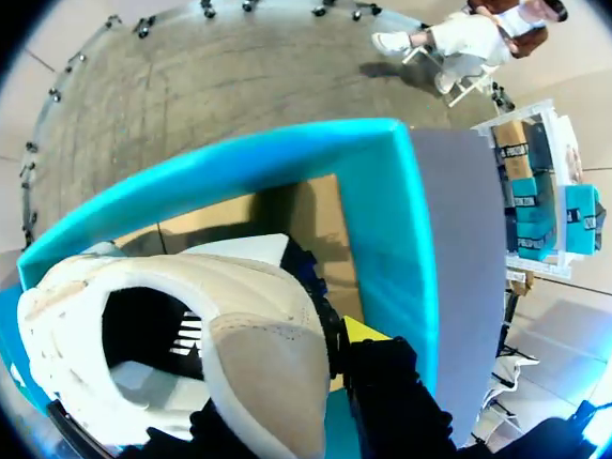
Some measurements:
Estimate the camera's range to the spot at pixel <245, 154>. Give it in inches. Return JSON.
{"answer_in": 4.2}
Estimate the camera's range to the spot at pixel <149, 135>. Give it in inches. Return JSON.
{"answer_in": 34.8}
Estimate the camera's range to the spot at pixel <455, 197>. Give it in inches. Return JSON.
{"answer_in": 11.0}
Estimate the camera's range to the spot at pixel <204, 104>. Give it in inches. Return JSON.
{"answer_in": 36.3}
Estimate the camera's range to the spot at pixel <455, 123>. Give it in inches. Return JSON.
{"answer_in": 45.2}
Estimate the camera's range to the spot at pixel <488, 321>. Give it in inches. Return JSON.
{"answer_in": 12.1}
